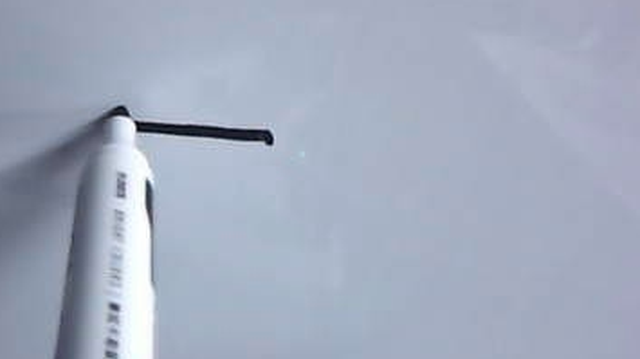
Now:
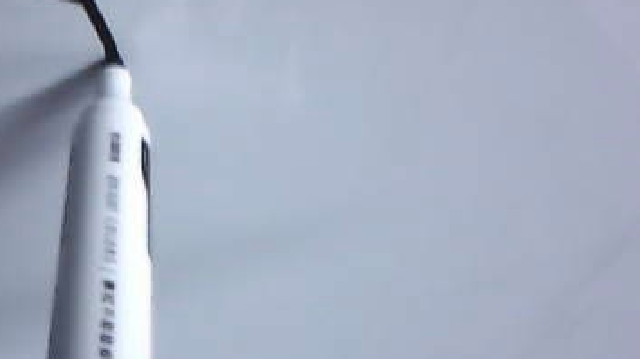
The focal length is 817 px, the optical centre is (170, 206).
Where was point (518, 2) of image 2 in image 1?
[582, 310]
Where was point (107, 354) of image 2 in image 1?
moved
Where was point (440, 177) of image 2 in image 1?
out of view
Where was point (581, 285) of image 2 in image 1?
out of view
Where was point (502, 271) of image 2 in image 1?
out of view
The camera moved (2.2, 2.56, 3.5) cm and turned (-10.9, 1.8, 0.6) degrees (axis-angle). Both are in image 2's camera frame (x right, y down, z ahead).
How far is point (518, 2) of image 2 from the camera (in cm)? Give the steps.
In image 1: (582, 310)
Lens distortion: small
Corrected for the turn = (582, 310) rotated by (10.9, -1.8, -0.6) degrees = (548, 149)
Shift in y = 149 - 2 = 147 px
Pixels from centre = 149 - 206 = -57 px
Depth = (focal length * move down - pixels from centre * move ahead) / shift = (817 * 2.56 - (-57) * 3.5) / 147 = (2091.52 - (-199.5)) / 147 = 2291.02 / 147 = 15.6 cm
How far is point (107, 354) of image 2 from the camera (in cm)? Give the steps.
In image 1: it moved, so can't triangulate
Depth: about 10.5 cm
